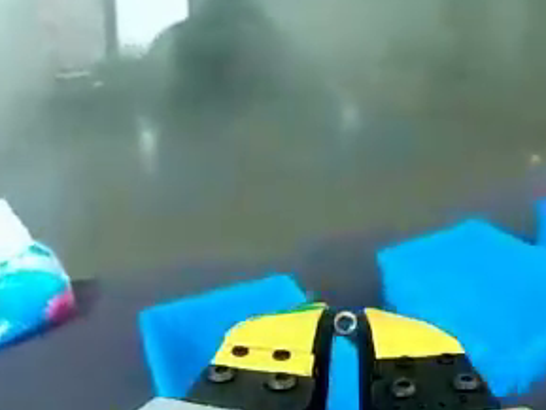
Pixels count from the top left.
what is distance of the spot at pixel column 486, row 280 to the camera
Answer:
30.0 centimetres
What's the camera depth reading for the spot at pixel column 250, row 87?
Answer:
39.3 centimetres
Verify: the spot at pixel column 333, row 274 has smaller depth from the camera than the spot at pixel column 505, row 87. Return a boolean.
Answer:
true
If you stretched a string from the spot at pixel column 333, row 274 straight to the spot at pixel column 250, row 87, how long would it be?
Answer:
20.5 centimetres
How far off is the spot at pixel column 97, row 146 from whoever took this picture?
Answer:
37.8 centimetres
Estimate the distance from the camera to the spot at pixel column 237, row 34.
Answer:
36.9 centimetres
